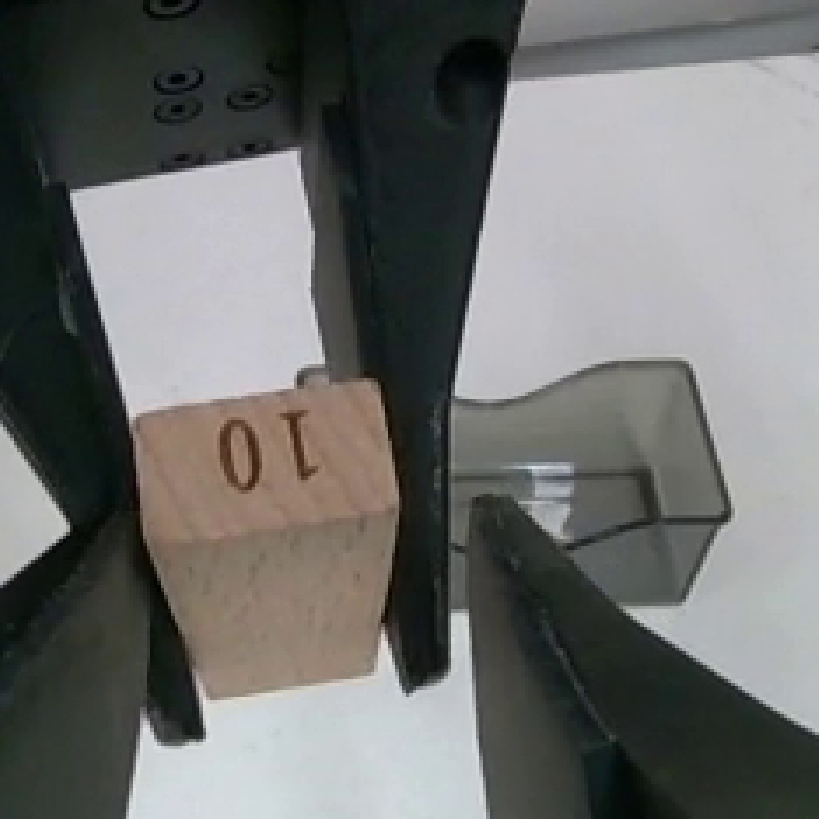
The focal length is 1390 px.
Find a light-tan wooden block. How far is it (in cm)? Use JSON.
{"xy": [267, 491], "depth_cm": 13.4}
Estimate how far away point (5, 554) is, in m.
0.565
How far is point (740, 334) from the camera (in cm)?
65.9
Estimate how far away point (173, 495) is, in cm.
13.4
